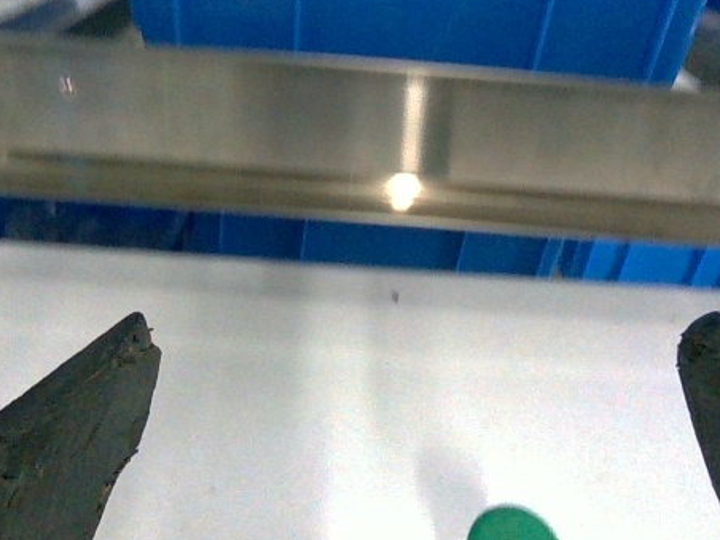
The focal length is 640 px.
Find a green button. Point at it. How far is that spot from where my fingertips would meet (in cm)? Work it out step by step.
Where the fingertips would meet: at (414, 338), depth ≈ 10.1 cm
Green button: at (507, 534), depth ≈ 24.1 cm
Forward = object depth − fingertip depth = 24.1 − 10.1 = 14.0 cm
Right of the fingertips ≈ 4.8 cm
Down from the fingertips ≈ 10.6 cm
Total distance = √(forward² + right² + down²) = √(14.0² + 4.8² + 10.6²) = 18.2 cm
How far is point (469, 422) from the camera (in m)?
0.370
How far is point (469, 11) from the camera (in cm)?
34.3
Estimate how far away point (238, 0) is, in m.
0.341
